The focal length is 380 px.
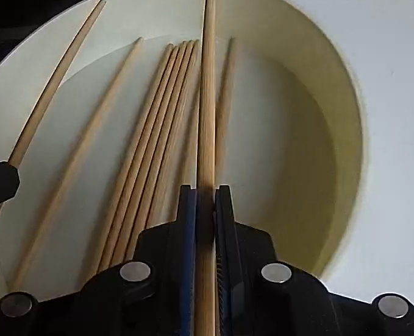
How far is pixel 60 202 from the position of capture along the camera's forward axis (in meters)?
0.256

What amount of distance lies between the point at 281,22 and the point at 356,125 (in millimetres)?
98

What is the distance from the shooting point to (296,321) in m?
0.067

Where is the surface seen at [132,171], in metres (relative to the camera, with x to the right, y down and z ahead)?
(-0.049, 0.003, 0.248)

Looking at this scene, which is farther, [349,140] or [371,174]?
[371,174]

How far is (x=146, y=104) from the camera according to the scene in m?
0.272

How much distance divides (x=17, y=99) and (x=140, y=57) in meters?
0.113

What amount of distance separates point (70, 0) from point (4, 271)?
0.274 meters

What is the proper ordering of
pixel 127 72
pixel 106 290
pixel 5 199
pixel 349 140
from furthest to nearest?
1. pixel 127 72
2. pixel 349 140
3. pixel 5 199
4. pixel 106 290

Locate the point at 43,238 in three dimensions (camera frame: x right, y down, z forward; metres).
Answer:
(-0.114, 0.053, 0.245)

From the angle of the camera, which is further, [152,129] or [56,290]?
[152,129]

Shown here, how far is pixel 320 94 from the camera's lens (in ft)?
0.762

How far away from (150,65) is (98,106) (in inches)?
2.12

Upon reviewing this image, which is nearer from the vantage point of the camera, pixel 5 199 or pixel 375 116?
pixel 5 199

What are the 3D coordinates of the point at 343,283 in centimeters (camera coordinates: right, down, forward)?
(8.2, 7.3, 21.2)

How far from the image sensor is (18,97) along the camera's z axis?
0.946 feet

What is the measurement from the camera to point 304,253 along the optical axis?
0.204 m

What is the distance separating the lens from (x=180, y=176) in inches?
9.47

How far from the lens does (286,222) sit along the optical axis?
21.5cm

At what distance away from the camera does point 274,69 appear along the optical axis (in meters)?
0.263

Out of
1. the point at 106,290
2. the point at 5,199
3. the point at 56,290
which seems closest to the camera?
the point at 106,290

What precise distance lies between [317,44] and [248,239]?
0.154 metres
